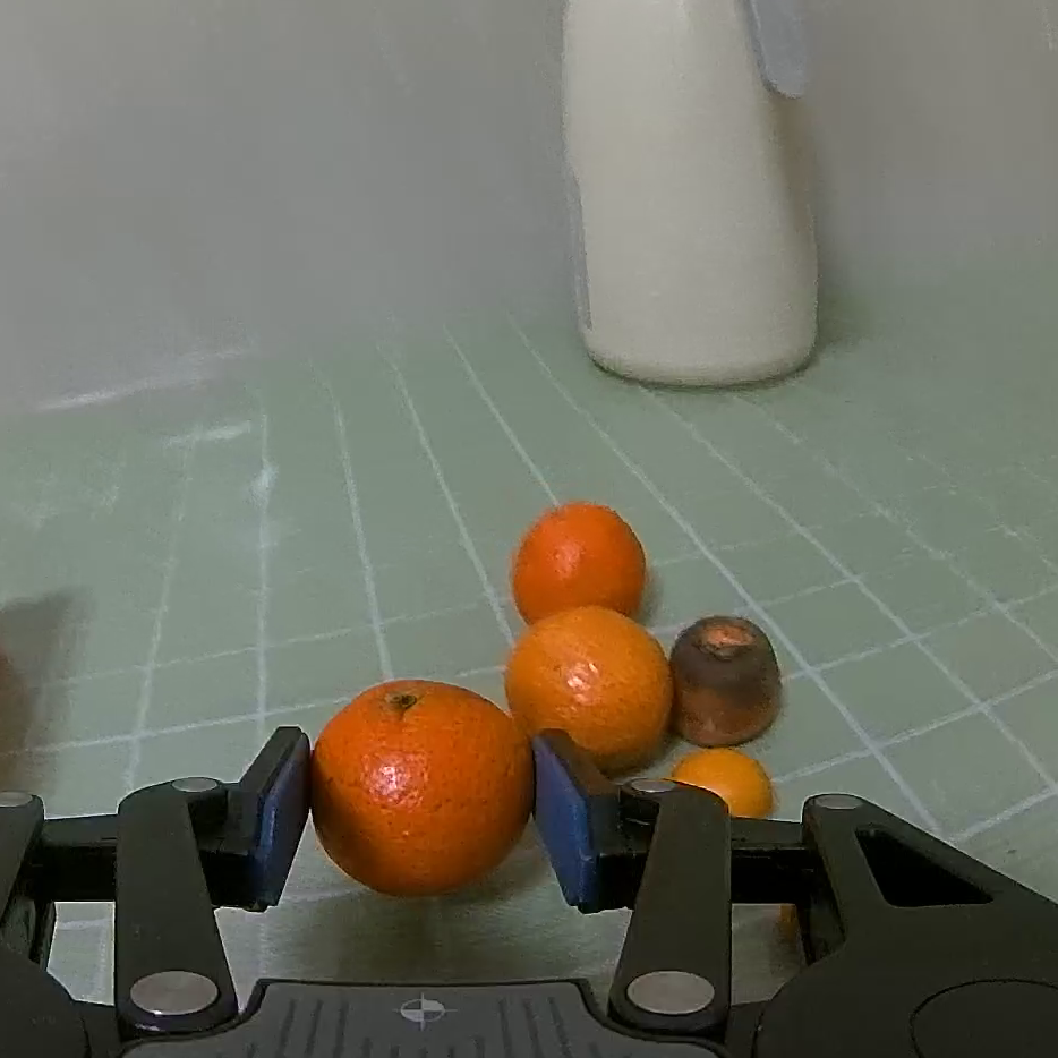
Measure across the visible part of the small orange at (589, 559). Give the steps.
Real size ≈ 3.6 cm
Edges: (512, 565), (644, 556)
Size in the image = √((644 - 512)² + (565 - 556)²) = 132 px
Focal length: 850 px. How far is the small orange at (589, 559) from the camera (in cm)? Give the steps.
Depth = focal length · real size / size in the image = 850 · 3.6 / 132 = 23.2 cm
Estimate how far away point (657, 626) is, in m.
0.237
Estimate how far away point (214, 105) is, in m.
0.415
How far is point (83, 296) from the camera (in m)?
0.453
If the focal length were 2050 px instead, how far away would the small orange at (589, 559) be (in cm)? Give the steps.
Depth = focal length · real size / size in the image = 2050 · 3.6 / 132 = 55.9 cm
